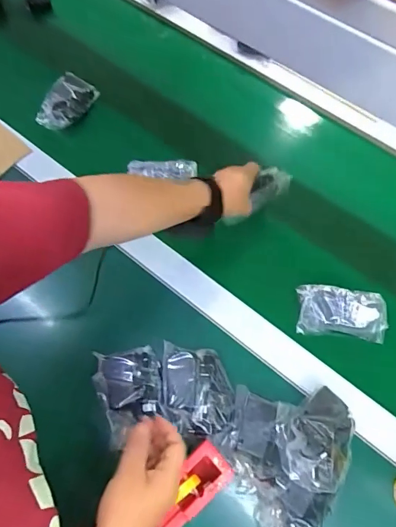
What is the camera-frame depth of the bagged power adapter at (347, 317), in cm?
60.6
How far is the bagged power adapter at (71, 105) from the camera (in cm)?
77.1
